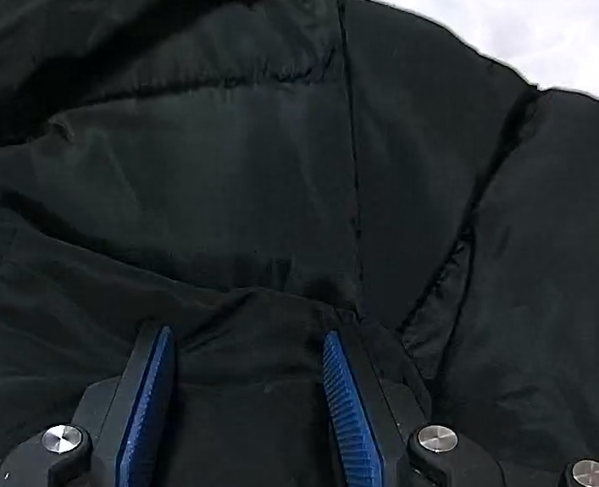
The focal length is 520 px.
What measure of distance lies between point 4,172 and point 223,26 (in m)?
0.070

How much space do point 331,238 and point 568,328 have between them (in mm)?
52

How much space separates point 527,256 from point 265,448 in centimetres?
6.5

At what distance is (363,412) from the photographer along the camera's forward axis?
0.080 meters

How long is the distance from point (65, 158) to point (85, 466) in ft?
0.242

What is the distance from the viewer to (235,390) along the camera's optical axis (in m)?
0.093

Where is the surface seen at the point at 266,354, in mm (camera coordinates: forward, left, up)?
(96, 6, -21)

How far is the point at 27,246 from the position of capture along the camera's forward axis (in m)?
0.103

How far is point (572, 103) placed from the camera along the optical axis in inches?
4.94

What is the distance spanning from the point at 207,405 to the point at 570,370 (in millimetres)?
68

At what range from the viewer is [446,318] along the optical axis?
101 mm

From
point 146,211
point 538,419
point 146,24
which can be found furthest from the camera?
point 146,24

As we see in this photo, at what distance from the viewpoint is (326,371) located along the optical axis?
0.310 feet

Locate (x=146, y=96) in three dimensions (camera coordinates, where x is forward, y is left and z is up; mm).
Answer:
(126, 39, 38)

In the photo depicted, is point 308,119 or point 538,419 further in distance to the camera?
point 308,119

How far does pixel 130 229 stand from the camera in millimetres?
105

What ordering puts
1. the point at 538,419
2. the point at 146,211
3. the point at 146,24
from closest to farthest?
the point at 538,419
the point at 146,211
the point at 146,24

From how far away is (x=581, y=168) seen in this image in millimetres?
113

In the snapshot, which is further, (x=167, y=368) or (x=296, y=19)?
(x=296, y=19)

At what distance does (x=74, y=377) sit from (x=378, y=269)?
63 mm

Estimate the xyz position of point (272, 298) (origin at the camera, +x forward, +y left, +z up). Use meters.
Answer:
(0.100, 0.005, -0.011)

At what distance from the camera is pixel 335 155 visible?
4.47 inches
